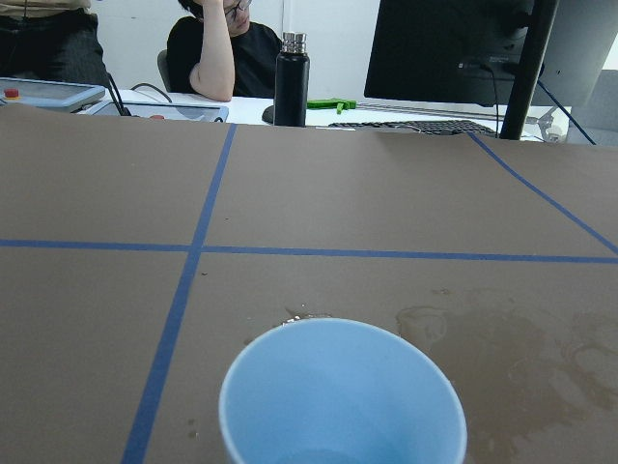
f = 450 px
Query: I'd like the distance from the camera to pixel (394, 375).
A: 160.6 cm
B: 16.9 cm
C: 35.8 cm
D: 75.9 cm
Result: B
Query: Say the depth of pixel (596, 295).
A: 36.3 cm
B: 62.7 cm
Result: A
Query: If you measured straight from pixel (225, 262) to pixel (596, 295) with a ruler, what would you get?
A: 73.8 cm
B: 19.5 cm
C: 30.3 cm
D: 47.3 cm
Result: C
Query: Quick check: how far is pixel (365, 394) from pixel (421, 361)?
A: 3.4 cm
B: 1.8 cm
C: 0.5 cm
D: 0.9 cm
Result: A
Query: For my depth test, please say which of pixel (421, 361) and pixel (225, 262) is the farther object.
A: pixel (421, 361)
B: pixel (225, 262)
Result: B
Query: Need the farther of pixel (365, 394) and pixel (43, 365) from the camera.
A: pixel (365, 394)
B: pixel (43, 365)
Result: B
